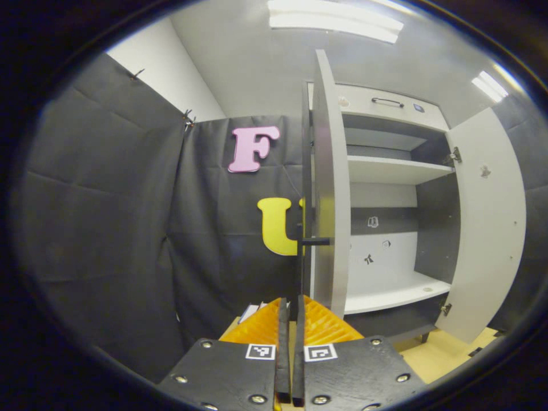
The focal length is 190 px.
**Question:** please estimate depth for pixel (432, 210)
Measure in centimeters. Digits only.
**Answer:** 53.0

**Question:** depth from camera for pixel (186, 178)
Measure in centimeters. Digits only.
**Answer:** 85.3

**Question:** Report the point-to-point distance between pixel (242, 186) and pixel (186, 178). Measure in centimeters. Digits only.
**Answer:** 30.0

